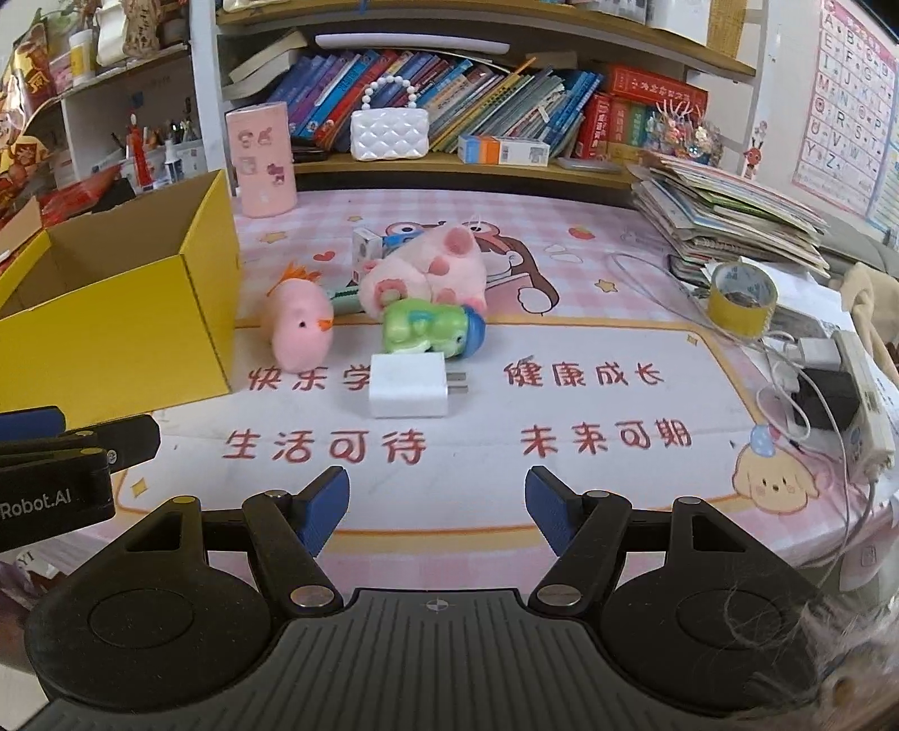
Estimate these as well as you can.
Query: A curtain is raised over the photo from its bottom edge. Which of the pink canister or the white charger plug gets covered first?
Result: The white charger plug
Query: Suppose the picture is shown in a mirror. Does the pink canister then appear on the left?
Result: No
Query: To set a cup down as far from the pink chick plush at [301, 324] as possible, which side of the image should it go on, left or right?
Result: Right
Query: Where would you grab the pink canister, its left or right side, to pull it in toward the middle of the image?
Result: Right
